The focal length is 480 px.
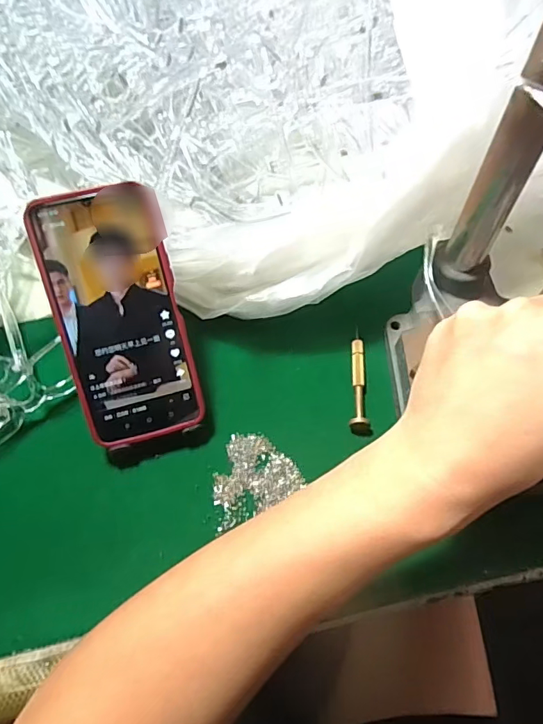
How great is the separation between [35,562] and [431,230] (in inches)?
14.31

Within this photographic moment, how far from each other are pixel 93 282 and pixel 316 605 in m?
0.236

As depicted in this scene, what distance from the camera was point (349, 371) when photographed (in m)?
0.382

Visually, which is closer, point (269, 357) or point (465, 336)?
point (465, 336)

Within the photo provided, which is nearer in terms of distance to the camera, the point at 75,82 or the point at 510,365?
the point at 510,365

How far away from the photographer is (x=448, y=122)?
0.333 m

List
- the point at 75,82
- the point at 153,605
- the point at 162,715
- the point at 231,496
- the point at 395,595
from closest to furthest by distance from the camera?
the point at 162,715 < the point at 153,605 < the point at 395,595 < the point at 231,496 < the point at 75,82

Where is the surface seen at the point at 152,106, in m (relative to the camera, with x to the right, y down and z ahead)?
(-0.097, -0.208, 0.395)

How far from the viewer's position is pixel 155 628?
0.706ft

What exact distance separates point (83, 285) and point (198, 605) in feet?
0.693

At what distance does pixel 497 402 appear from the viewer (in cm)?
20.4

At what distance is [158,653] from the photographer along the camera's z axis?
0.206 metres

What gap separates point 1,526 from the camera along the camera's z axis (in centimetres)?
33.9

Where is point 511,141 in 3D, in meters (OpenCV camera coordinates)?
(0.141, -0.129, 0.283)

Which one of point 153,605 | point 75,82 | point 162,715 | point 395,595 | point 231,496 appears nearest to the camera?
point 162,715

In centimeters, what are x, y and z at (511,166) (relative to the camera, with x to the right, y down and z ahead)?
(14.5, -11.8, 29.3)

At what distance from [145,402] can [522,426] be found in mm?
237

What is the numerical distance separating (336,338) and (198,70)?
0.829ft

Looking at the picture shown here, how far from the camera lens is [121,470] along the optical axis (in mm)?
350

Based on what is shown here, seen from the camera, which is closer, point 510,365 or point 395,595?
point 510,365

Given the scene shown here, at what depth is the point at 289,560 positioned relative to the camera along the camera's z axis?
0.212 metres

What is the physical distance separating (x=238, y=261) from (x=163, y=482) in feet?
0.551

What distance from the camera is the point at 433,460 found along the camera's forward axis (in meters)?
0.211
